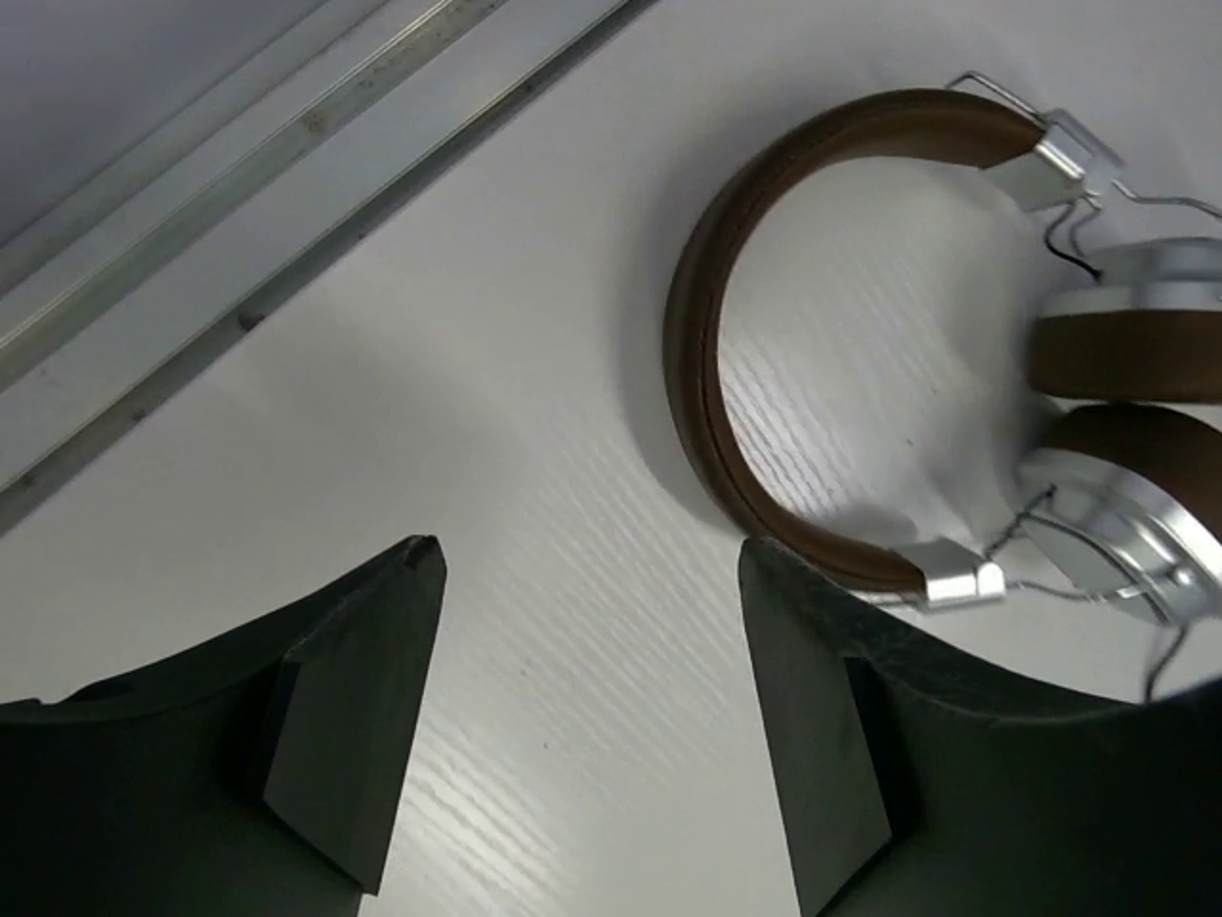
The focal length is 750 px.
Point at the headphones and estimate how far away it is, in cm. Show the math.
Position in the image: (1121, 478)
Opposite edges: (943, 90), (943, 608)
Size in the image = 608 - 90 = 518 px
Actual size ~ 15.1 cm
Depth = focal length * actual size / size in the image = 750 * 15.1 / 518 = 21.9 cm
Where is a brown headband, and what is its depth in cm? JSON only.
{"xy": [940, 125], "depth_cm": 20.9}
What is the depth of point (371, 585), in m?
0.11
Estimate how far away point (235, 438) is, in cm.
21.3
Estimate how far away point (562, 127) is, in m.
0.22
